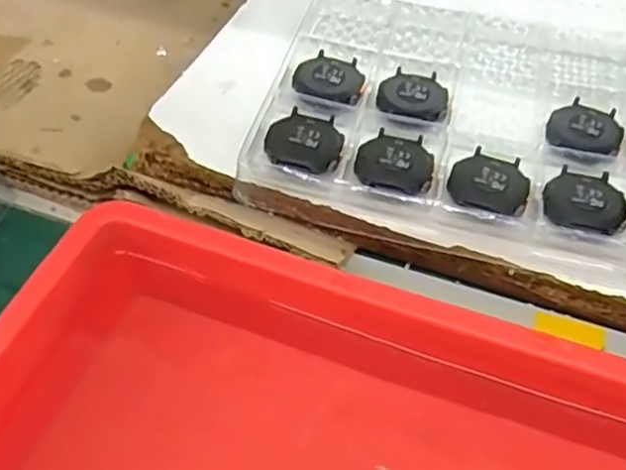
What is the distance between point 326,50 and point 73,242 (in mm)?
250

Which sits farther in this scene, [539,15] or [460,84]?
[539,15]

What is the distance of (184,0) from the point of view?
1.879 feet

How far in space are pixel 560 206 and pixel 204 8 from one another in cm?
34.4

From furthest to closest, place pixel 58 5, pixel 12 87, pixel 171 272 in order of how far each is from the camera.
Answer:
pixel 58 5, pixel 12 87, pixel 171 272

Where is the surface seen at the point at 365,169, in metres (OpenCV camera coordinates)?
(0.032, -0.040, 0.407)

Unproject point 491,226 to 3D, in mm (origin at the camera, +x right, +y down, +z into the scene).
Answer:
(103, -5, 380)

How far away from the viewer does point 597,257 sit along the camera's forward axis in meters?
0.368

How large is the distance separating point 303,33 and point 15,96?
21.4 centimetres

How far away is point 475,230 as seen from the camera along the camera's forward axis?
382mm

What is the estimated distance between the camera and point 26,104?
0.479 metres

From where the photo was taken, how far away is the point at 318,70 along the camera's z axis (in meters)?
0.464

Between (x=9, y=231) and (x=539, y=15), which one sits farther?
(x=539, y=15)

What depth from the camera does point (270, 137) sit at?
1.383 feet

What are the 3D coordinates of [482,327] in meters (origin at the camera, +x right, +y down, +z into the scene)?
(0.075, 0.041, 0.294)

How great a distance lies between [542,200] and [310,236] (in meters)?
0.141

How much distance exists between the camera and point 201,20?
0.558m

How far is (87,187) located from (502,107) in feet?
0.922

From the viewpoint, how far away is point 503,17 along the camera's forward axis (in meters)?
0.536

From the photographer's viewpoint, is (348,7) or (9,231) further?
(348,7)

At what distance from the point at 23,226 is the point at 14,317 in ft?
0.533

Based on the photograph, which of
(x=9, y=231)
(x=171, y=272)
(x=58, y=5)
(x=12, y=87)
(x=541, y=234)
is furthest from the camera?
(x=58, y=5)

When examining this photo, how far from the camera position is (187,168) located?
42.1 cm
